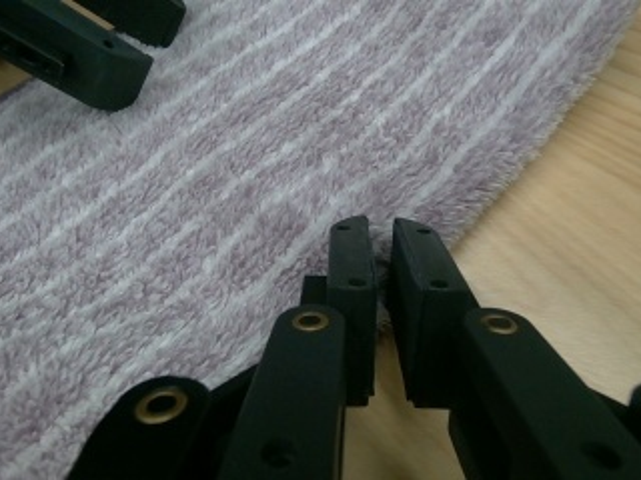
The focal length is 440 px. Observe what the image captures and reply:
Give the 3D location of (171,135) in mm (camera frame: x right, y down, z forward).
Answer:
(-43, -30, 127)

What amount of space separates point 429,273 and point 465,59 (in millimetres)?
81

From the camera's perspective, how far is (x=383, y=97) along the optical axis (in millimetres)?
124

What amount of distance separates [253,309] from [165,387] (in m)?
0.038

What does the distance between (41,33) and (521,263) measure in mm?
144

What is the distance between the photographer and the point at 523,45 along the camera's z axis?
0.122 meters

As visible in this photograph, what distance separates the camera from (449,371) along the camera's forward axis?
0.074m

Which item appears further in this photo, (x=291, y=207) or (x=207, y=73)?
(x=207, y=73)

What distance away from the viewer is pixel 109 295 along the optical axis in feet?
0.334

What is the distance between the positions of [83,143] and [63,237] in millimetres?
44

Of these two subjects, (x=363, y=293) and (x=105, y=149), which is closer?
(x=363, y=293)

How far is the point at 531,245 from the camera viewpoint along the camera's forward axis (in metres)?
0.115

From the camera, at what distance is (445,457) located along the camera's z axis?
95 millimetres

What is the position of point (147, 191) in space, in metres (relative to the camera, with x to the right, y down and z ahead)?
(-0.045, -0.013, 0.116)

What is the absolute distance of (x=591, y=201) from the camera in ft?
0.389

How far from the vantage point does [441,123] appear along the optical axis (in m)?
0.114

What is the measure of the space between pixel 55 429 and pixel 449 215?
0.307ft

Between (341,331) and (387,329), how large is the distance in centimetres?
3.4

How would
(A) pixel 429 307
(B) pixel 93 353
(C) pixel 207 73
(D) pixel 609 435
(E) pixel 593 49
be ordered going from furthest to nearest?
(C) pixel 207 73 → (E) pixel 593 49 → (B) pixel 93 353 → (A) pixel 429 307 → (D) pixel 609 435

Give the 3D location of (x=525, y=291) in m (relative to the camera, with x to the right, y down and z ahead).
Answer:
(0.053, 0.013, 0.109)

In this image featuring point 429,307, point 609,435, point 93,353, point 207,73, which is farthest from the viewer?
point 207,73

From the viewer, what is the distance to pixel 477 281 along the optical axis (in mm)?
112

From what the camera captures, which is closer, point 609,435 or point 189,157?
point 609,435
